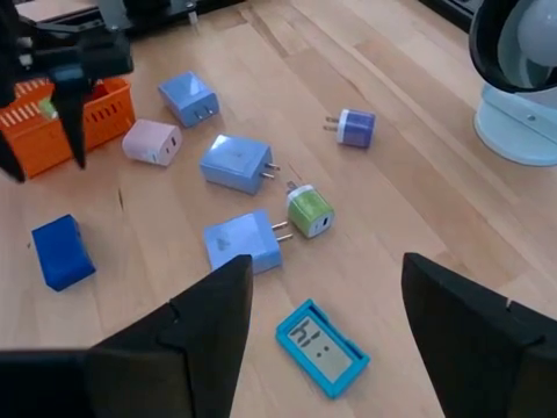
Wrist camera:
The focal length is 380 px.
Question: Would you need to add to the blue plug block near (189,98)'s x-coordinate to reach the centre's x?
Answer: yes

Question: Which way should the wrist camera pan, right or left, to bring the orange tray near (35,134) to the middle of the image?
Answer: left

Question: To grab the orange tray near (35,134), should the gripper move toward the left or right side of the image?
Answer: left

